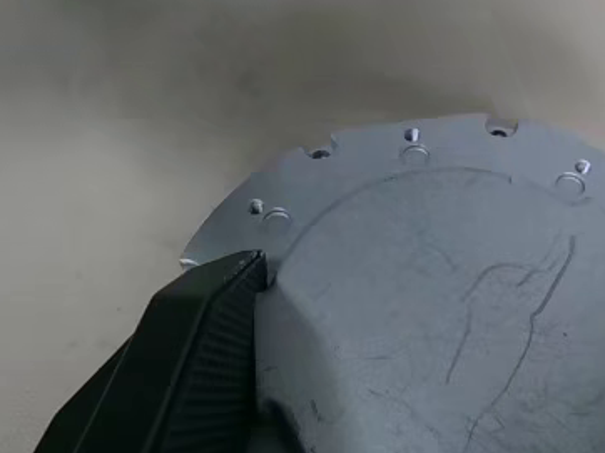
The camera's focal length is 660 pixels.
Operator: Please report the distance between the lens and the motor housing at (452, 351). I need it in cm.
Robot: 8.7 centimeters
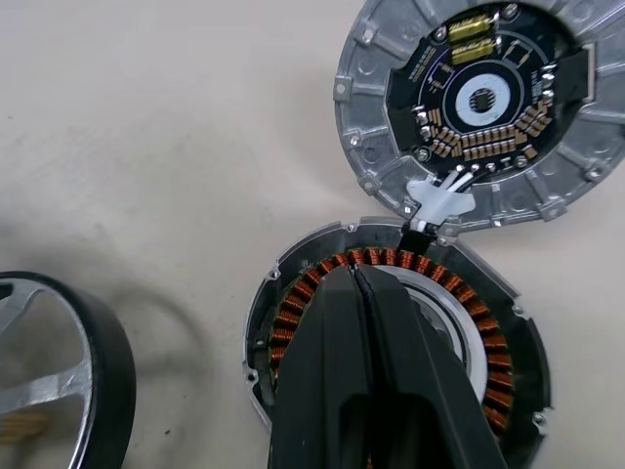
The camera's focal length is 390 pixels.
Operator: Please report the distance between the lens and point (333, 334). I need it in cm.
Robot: 6.8 centimeters
